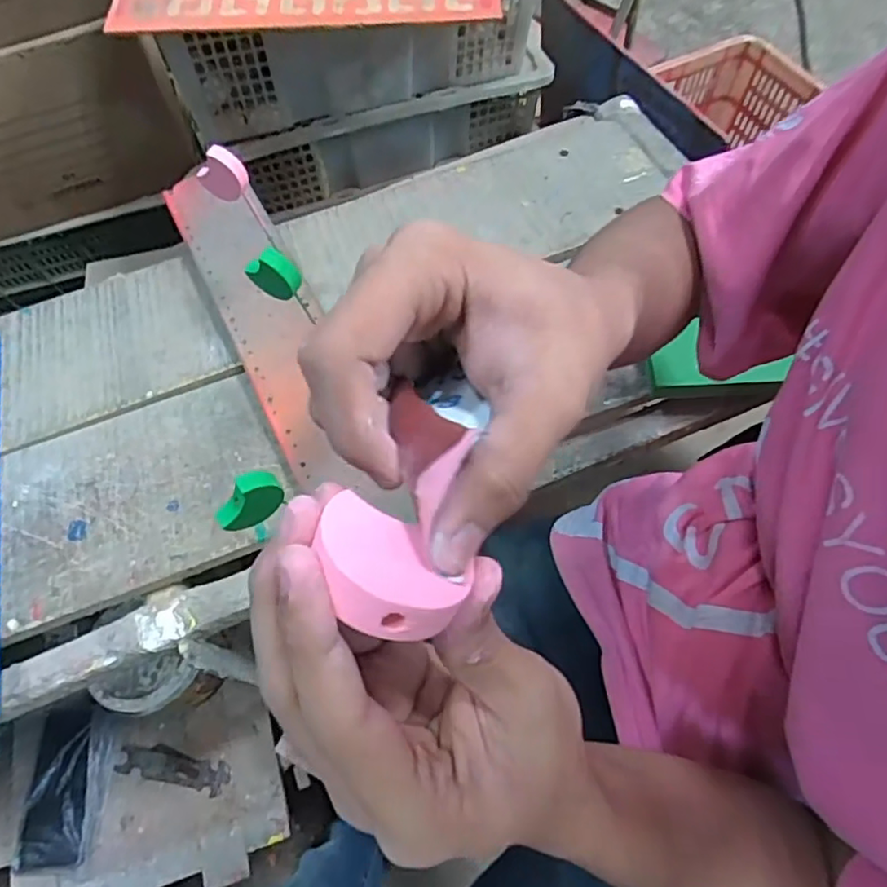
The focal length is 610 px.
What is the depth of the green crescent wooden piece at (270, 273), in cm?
43.1
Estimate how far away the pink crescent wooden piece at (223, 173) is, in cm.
48.9
